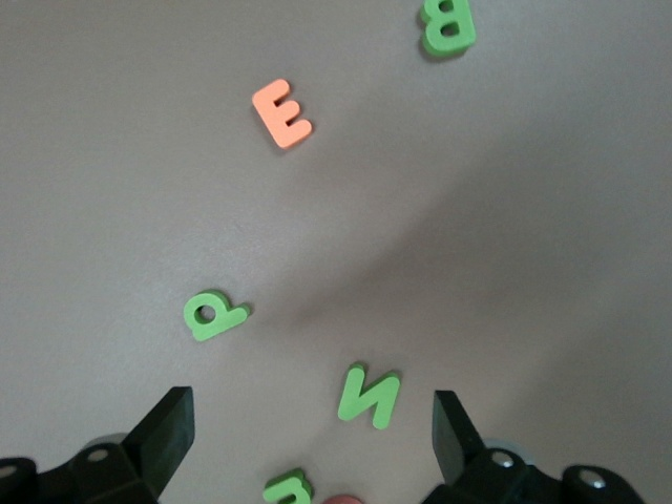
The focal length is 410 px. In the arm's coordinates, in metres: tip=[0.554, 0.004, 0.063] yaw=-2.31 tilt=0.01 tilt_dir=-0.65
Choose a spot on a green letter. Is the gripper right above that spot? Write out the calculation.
Green letter: at (379, 396)
Going straight down, the gripper lands at: (321, 356)
Error right in the image ≈ 0.033 m
Error up in the image ≈ -0.023 m
Image right, in the arm's axes = (cos(yaw), sin(yaw)) = (cos(-2.31), sin(-2.31)) = (-0.674, -0.739)
Image up, in the arm's axes = (-sin(yaw), cos(yaw)) = (0.739, -0.674)
Move = error right * image right + error up * image up = 0.033 * (-0.674, -0.739) + (-0.023) * (0.739, -0.674) = (-0.039, -0.009) m
Target = tip + move = (0.554, 0.004) + (-0.039, -0.009) = (0.515, -0.005) m
Length of the move = sqrt((-0.039)^2 + (-0.009)^2) = 0.040 m
Lined up (within 0.02 m)? 0.040 >= 0.02, so no
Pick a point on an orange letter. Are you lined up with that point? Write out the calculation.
Orange letter: at (276, 116)
Going straight down, the gripper lands at: (321, 356)
Error right in the image ≈ -0.019 m
Error up in the image ≈ 0.132 m
Image right, in the arm's axes = (cos(yaw), sin(yaw)) = (cos(-2.31), sin(-2.31)) = (-0.674, -0.739)
Image up, in the arm's axes = (-sin(yaw), cos(yaw)) = (0.739, -0.674)
Move = error right * image right + error up * image up = -0.019 * (-0.674, -0.739) + 0.132 * (0.739, -0.674) = (0.110, -0.075) m
Target = tip + move = (0.554, 0.004) + (0.110, -0.075) = (0.664, -0.071) m
Length of the move = sqrt(0.110^2 + (-0.075)^2) = 0.133 m
Lined up (within 0.02 m)? 0.133 >= 0.02, so no
